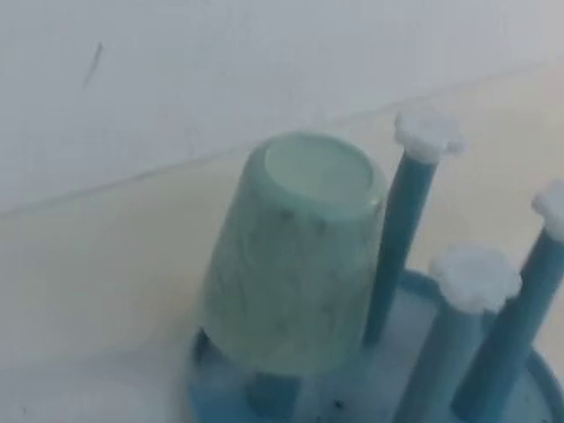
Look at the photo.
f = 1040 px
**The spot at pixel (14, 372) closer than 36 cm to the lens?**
nope

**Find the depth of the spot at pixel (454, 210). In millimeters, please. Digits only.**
674

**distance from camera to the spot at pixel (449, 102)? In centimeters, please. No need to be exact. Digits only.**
77

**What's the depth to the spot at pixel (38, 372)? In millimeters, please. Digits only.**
513

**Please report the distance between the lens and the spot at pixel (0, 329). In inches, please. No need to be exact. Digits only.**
21

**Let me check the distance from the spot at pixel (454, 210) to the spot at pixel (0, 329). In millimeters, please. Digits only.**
300

